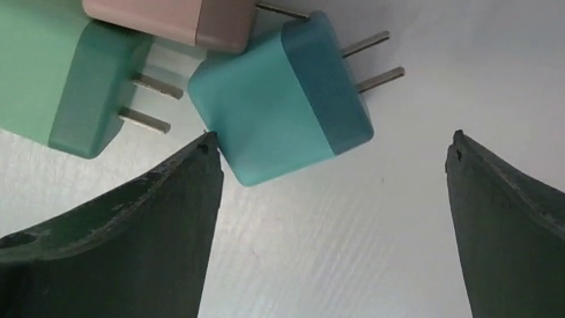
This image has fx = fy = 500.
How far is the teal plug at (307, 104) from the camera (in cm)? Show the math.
Physical span ≈ 4.1 cm
Opposite edges: (275, 34), (331, 157)
Apparent span = √((331 − 275)² + (157 − 34)²) = 135 px
Depth = focal length × physical span ÷ apparent span = 500 × 4.1 ÷ 135 = 15.2 cm
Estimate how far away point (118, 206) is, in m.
0.090
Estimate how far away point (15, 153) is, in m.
0.172
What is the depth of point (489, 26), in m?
0.171
